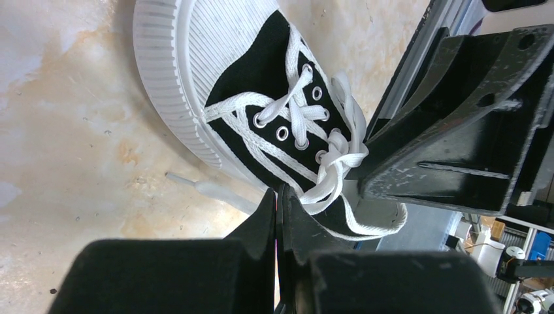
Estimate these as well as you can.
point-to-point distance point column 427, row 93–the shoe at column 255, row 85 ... 11.5cm
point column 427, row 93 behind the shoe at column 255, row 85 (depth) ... 3.0cm
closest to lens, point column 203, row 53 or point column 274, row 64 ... point column 203, row 53
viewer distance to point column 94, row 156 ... 14.6cm
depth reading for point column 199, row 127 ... 14.9cm
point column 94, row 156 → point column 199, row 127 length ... 5.7cm
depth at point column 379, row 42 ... 31.3cm
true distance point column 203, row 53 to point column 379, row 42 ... 24.5cm
